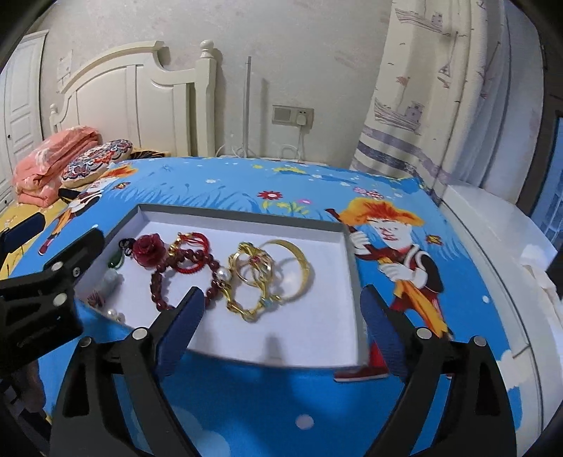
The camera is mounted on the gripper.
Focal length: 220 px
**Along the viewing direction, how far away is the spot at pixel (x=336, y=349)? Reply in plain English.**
Its depth is about 0.164 m.

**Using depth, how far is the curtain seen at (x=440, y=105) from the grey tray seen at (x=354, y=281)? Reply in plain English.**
It's about 0.494 m.

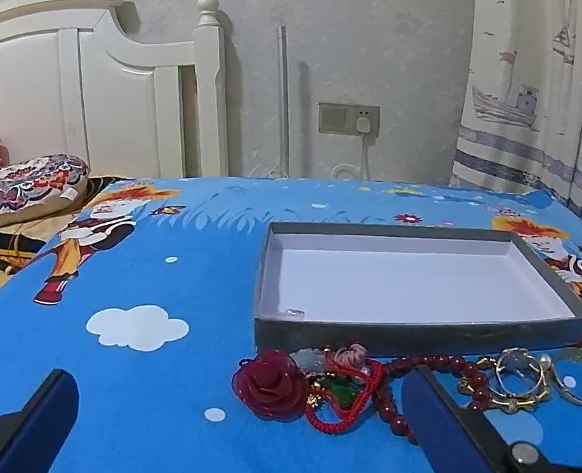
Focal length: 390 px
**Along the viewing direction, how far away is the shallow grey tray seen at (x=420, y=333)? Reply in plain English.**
Its depth is about 0.260 m.

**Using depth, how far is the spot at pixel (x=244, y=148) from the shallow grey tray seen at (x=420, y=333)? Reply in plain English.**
It's about 0.957 m.

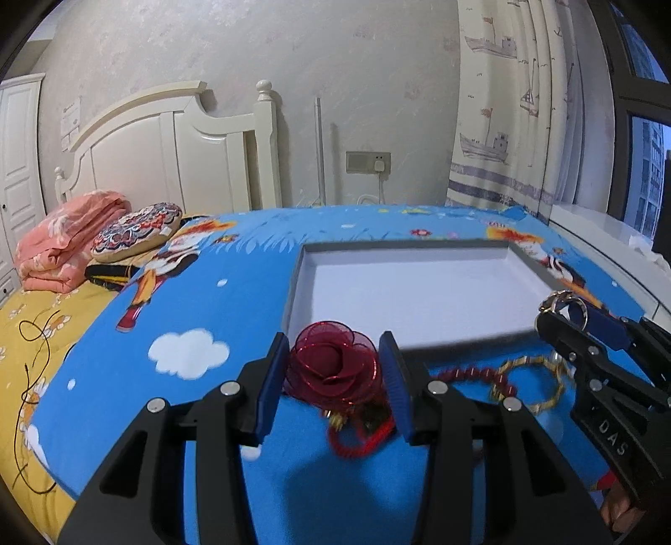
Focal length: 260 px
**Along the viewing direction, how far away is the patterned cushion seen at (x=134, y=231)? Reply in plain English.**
Its depth is about 0.605 m.

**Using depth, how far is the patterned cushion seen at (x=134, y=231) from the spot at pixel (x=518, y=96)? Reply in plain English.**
It's about 1.196 m.

